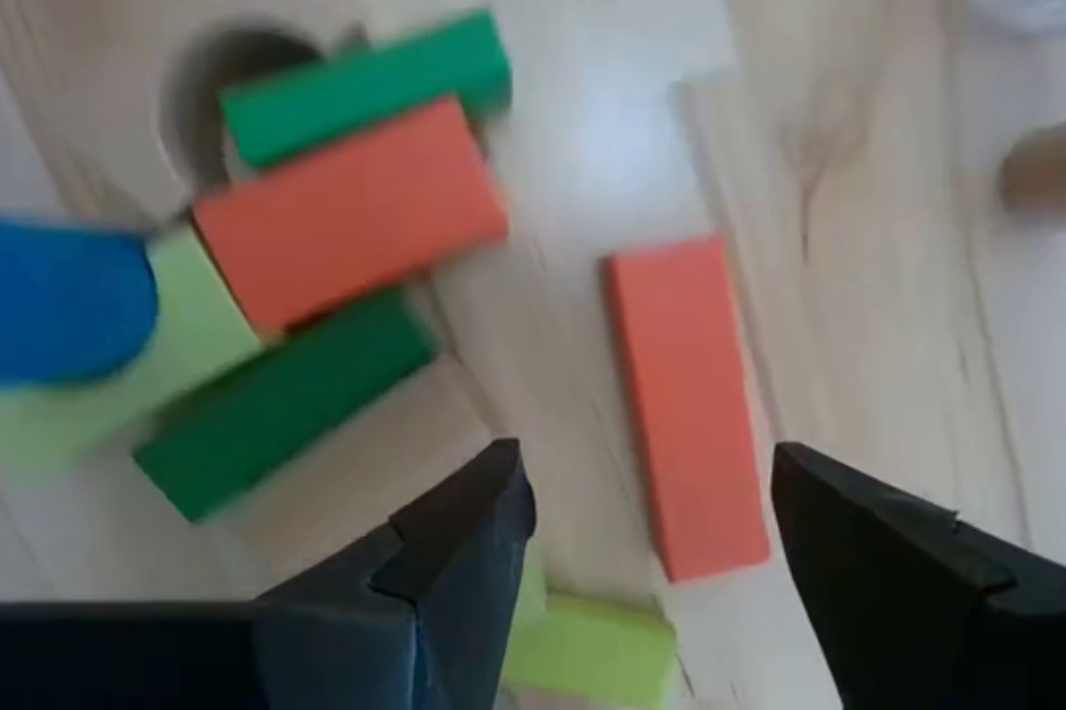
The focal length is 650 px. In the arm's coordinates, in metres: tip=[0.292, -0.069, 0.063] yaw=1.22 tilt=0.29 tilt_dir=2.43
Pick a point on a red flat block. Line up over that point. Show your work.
Red flat block: pixel (689, 403)
Going straight down, the gripper lands at: (608, 405)
Offset right in the image ≈ 0.019 m
Offset up in the image ≈ 0.003 m
Image right, in the arm's axes = (cos(yaw), sin(yaw)) = (cos(1.22), sin(1.22)) = (0.344, 0.939)
Image up, in the arm's axes = (-sin(yaw), cos(yaw)) = (-0.939, 0.344)
Move = offset right · image right + offset up · image up = 0.019 · (0.344, 0.939) + 0.003 · (-0.939, 0.344) = (0.004, 0.019) m
Target = tip + move = (0.292, -0.069) + (0.004, 0.019) = (0.296, -0.050) m
Distance to move = √(0.004² + 0.019²) = 0.019 m
Lined up already (within 0.02 m)? 0.019 < 0.02, so yes
